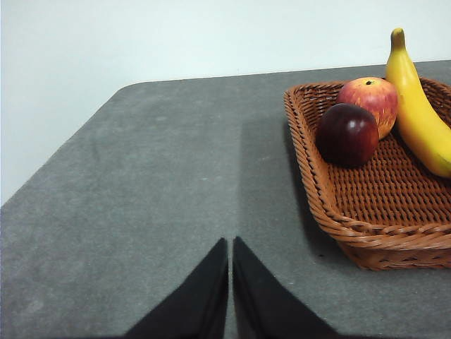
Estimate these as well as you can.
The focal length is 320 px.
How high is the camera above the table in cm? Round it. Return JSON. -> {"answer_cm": 21}
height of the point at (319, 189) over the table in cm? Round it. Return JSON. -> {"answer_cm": 6}
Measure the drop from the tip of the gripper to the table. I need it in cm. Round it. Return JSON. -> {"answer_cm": 12}
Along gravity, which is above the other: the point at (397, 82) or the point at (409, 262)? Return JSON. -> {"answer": "point at (397, 82)"}
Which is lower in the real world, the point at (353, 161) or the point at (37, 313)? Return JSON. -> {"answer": "point at (37, 313)"}
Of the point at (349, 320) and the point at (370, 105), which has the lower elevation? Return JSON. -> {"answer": "point at (349, 320)"}
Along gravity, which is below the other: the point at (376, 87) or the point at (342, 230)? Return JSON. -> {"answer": "point at (342, 230)"}
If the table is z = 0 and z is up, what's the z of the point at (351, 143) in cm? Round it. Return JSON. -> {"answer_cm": 5}
